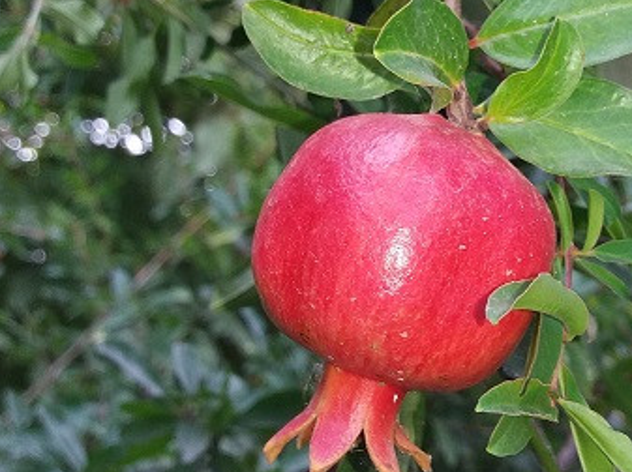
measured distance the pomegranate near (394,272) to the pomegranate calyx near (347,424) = 6 cm
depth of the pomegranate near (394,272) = 33 cm
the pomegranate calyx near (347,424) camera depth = 37 cm
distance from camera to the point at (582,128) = 34 cm
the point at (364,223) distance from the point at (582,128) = 5 cm
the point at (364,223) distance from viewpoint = 33 cm
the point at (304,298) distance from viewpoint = 34 cm
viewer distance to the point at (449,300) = 33 cm
